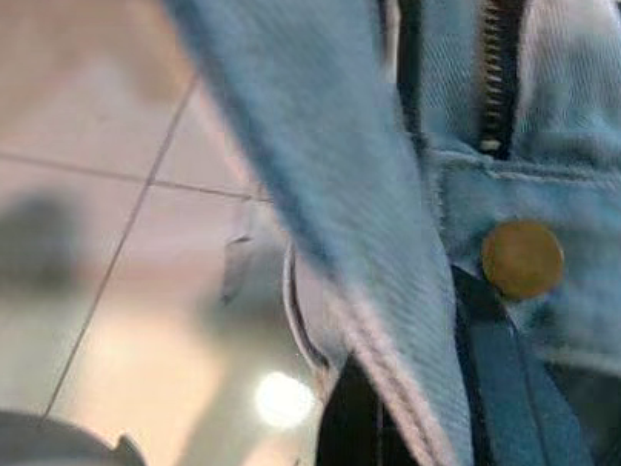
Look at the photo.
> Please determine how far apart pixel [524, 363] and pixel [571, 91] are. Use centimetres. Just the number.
7.0
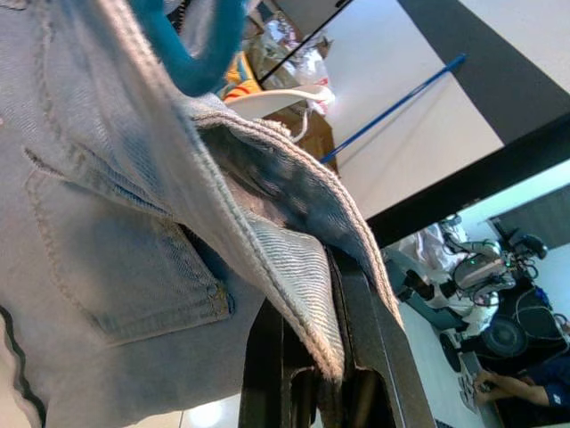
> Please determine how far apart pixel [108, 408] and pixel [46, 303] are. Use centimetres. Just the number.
5.9
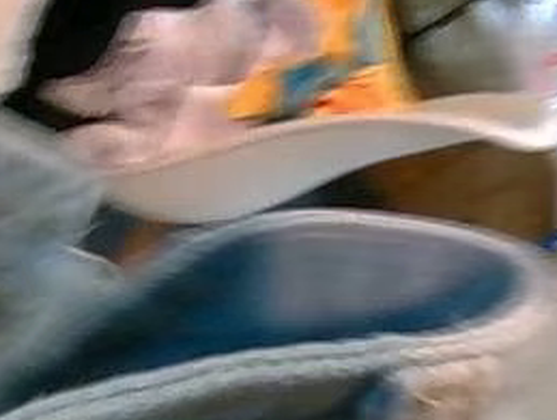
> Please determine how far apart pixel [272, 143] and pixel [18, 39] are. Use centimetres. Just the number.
23.0
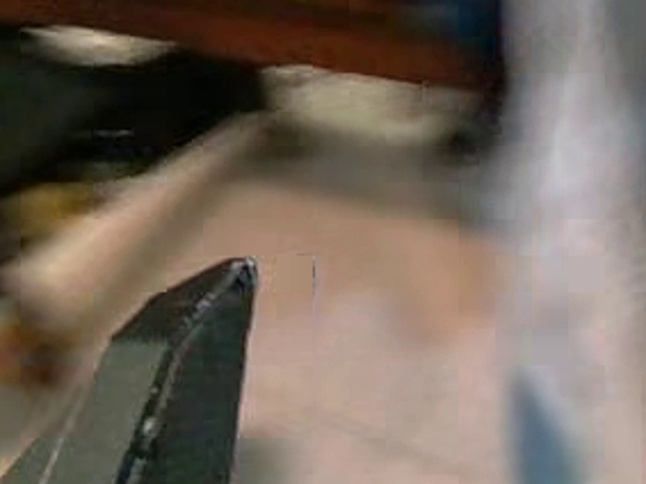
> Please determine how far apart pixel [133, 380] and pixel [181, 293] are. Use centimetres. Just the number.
1.8
